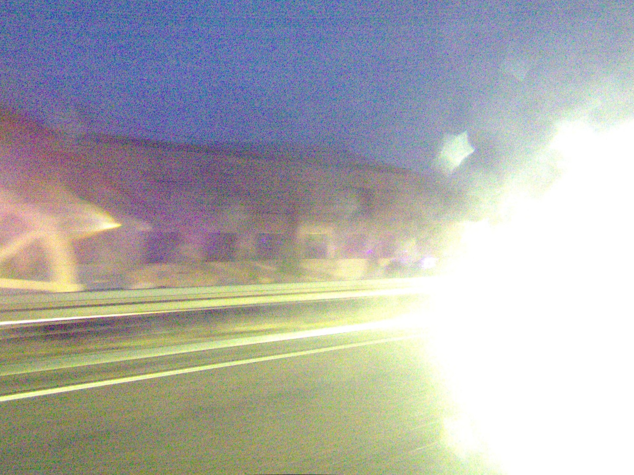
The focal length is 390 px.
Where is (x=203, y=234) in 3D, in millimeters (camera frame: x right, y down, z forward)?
(-10206, -243, 34608)

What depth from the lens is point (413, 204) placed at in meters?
47.2

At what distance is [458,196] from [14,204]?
58.7 m

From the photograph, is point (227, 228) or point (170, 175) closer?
point (170, 175)

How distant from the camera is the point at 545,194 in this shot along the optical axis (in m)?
60.9

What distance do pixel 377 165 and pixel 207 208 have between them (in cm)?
2092

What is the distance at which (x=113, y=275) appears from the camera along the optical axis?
3094 cm

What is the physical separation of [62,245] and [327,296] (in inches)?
1166

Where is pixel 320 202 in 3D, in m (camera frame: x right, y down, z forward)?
(0.39, -3.46, 40.58)

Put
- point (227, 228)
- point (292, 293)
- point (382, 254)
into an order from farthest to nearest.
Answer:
1. point (382, 254)
2. point (227, 228)
3. point (292, 293)

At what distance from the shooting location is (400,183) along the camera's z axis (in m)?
46.0

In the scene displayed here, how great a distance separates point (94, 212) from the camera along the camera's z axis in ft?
98.6

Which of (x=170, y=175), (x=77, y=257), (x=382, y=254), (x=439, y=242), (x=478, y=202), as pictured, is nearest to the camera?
(x=77, y=257)

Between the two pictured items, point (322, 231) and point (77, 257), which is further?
point (322, 231)

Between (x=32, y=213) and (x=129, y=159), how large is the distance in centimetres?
799

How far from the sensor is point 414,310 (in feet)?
28.1

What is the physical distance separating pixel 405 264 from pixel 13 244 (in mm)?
36062

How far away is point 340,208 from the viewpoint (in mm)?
41993

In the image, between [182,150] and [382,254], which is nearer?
[182,150]

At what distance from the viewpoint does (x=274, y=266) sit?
38.2 m

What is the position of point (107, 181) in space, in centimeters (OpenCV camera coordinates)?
(-1678, -435, 3043)

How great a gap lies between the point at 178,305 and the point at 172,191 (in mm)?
29838

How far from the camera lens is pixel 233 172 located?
117ft
